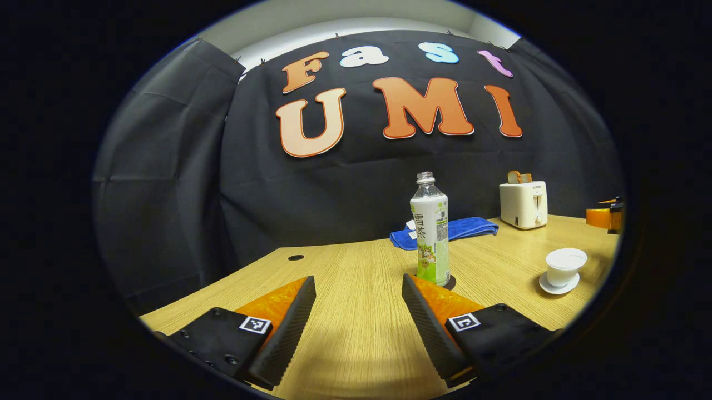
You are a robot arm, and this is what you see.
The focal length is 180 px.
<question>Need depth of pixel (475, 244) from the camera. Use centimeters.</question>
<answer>45.1 centimeters.</answer>
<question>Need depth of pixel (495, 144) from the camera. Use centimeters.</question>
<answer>58.7 centimeters.</answer>
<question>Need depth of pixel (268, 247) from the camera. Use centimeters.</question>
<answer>79.2 centimeters.</answer>
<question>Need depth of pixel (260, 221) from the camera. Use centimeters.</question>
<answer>78.5 centimeters.</answer>
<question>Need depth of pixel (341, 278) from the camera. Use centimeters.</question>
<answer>39.7 centimeters.</answer>
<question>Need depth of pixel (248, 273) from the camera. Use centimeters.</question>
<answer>44.1 centimeters.</answer>
